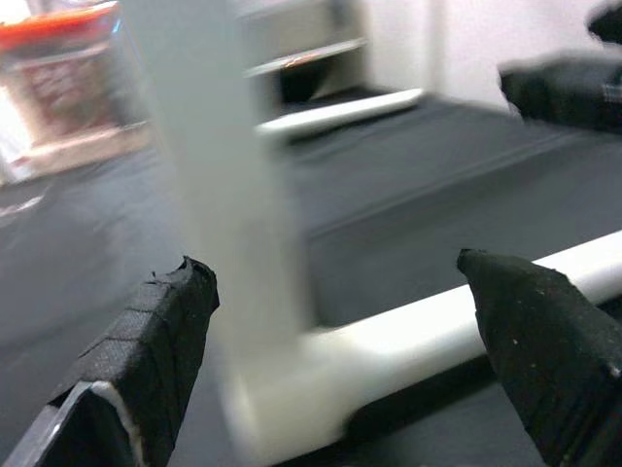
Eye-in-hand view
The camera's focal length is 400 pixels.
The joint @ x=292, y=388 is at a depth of 0.175 m.
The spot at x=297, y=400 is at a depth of 0.174 m.
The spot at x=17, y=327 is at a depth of 0.337 m.
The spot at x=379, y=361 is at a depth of 0.185 m.
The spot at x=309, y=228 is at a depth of 0.397 m.
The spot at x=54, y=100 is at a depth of 1.027 m.
